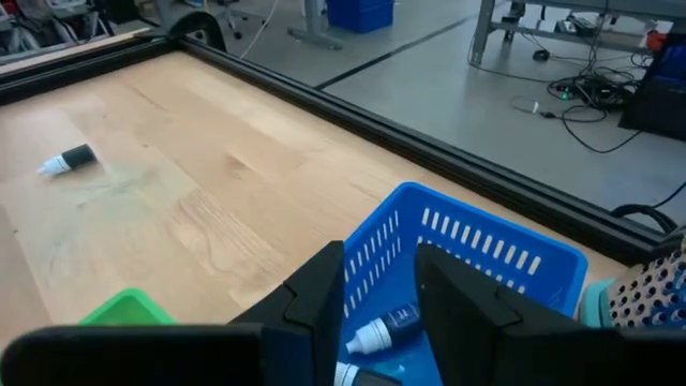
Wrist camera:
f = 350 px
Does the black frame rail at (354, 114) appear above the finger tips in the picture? yep
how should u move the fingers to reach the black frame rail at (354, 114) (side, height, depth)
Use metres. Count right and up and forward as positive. (-0.001, 0.004, 0.300)
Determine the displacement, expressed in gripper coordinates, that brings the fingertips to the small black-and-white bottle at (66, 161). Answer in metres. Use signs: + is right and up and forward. (-0.293, -0.035, 0.242)
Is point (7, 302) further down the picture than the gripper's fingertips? yep
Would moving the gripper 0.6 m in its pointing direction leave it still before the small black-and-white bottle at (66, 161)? nope
